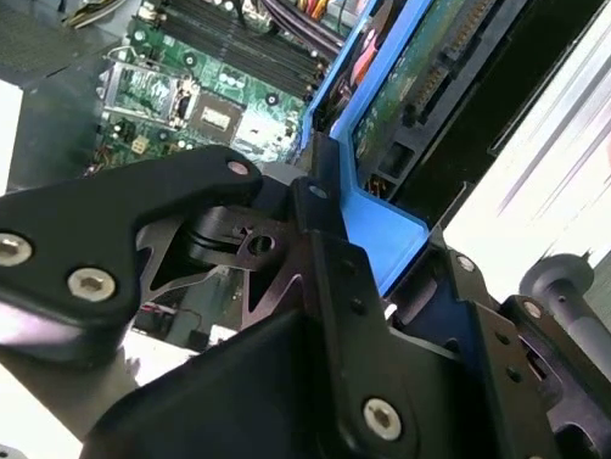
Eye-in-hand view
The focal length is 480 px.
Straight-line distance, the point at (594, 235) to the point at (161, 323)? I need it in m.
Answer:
About 0.438 m.
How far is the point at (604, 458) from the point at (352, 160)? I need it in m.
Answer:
About 0.094 m.
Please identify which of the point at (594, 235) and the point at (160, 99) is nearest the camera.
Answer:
The point at (160, 99).
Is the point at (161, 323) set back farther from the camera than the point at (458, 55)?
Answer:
Yes.
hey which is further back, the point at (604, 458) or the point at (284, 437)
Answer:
The point at (604, 458).
